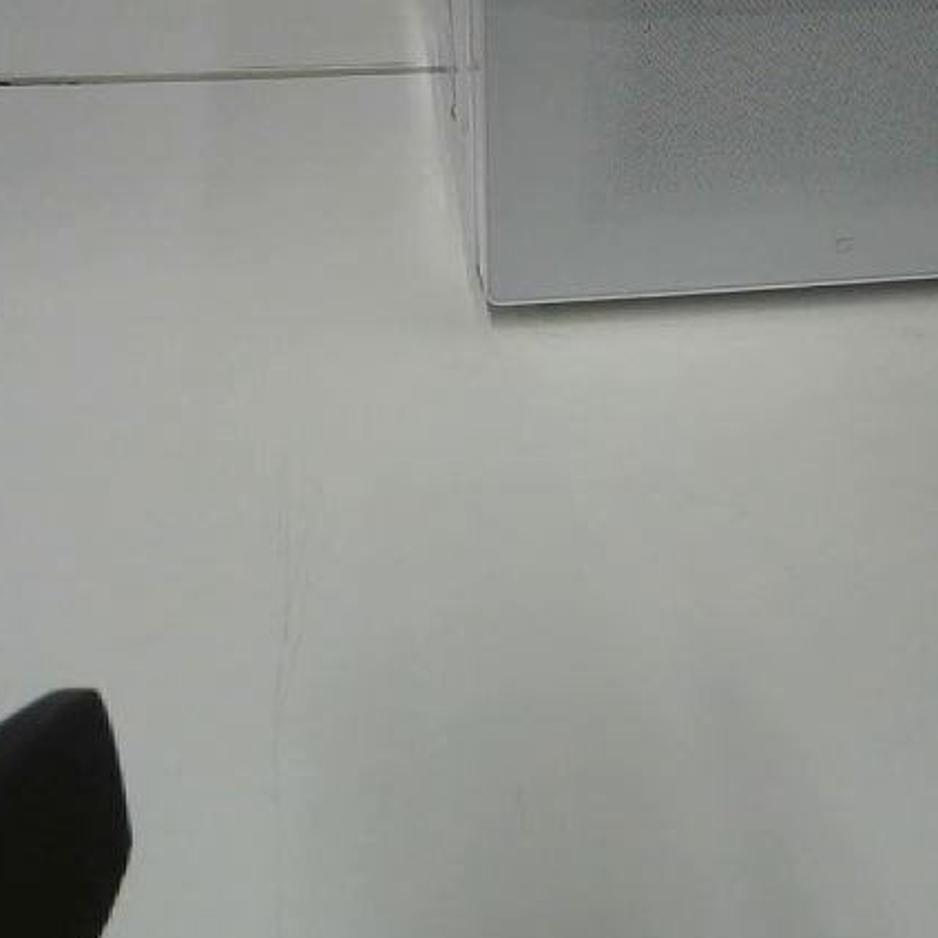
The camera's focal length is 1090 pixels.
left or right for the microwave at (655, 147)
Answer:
right
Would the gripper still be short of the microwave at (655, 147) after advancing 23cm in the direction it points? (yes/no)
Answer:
Yes.
